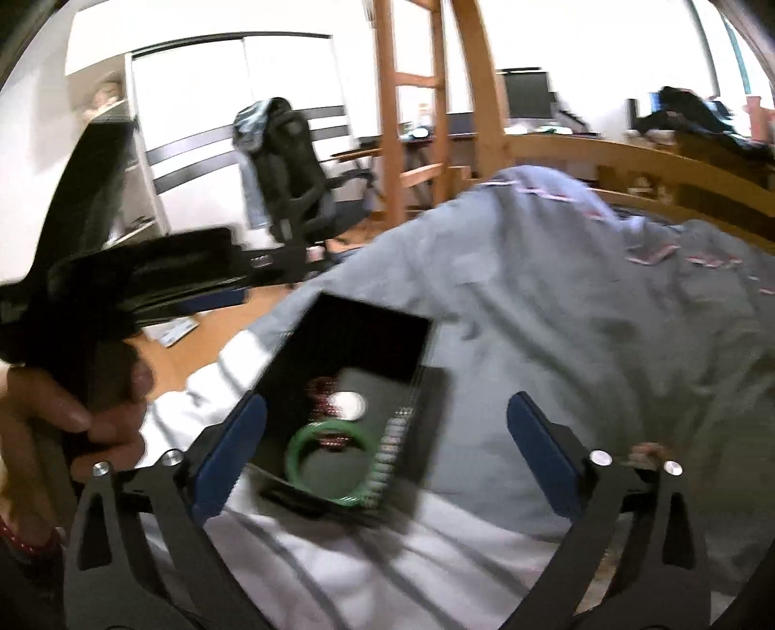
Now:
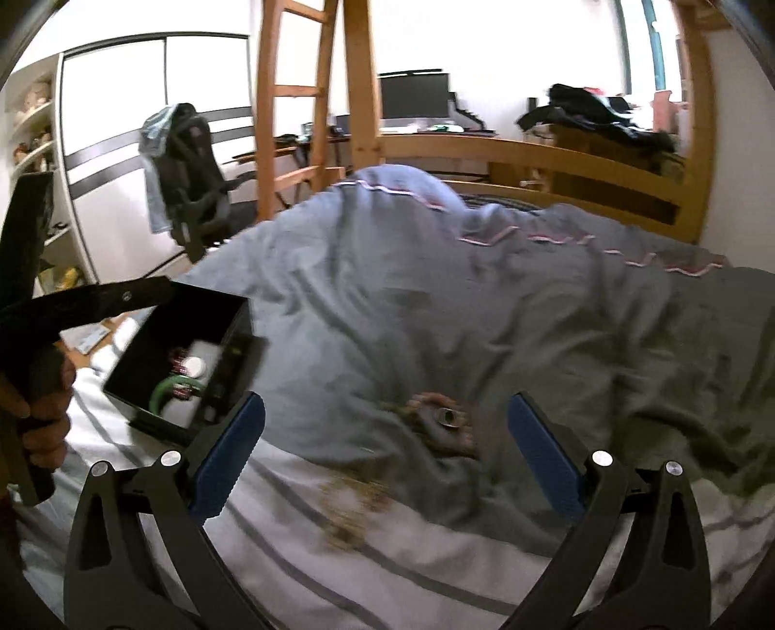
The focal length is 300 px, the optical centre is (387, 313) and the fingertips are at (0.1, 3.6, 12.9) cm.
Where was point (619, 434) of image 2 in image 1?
out of view
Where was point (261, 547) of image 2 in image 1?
out of view
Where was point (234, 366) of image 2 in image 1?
[417, 409]
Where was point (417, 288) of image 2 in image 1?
[620, 316]
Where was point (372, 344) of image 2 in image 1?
[593, 385]
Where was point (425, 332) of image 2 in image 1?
[638, 371]
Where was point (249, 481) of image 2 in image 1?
[460, 573]
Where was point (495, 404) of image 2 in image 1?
[706, 456]
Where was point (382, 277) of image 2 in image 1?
[578, 300]
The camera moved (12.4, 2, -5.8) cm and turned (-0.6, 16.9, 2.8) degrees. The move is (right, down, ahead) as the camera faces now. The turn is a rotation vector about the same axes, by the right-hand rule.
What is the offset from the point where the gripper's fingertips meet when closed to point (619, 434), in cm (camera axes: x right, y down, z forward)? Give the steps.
Same point in image 1: out of view, so can't triangulate
Depth by eye ≈ 18.3 cm
Right of the camera ≈ 19.9 cm
Down from the camera ≈ 10.4 cm
Offset = (right, down, depth) - fingertips = (19.9, 10.4, 18.3) - (0.1, 3.6, 12.9) = (19.8, 6.8, 5.4) cm
Would the fingertips close on that exact spot? no
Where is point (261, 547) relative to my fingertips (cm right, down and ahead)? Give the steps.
Same point in image 1: out of view, so can't triangulate
Depth by eye ≈ 15.1 cm
Right of the camera ≈ -9.0 cm
Down from the camera ≈ 16.8 cm
Offset = (right, down, depth) - fingertips = (-9.0, 16.8, 15.1) - (0.1, 3.6, 12.9) = (-9.1, 13.2, 2.2) cm
Would the fingertips close on that exact spot? no
